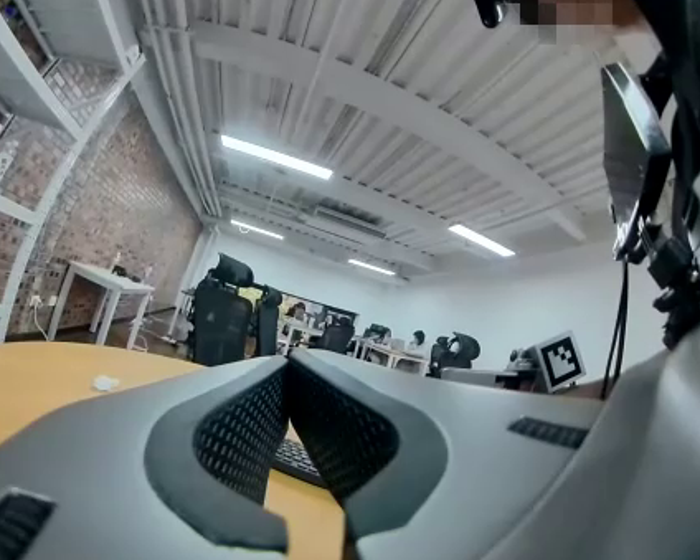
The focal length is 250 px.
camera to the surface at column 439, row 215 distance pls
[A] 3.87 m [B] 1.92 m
[A] 3.87 m
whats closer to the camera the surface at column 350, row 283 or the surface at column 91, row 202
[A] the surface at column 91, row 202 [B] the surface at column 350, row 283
[A] the surface at column 91, row 202
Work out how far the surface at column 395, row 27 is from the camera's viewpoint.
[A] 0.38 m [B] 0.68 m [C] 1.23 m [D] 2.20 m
[C] 1.23 m
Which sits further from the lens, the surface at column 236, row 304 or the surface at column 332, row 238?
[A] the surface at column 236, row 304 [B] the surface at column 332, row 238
[B] the surface at column 332, row 238
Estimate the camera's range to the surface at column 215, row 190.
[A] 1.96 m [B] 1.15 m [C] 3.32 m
[C] 3.32 m
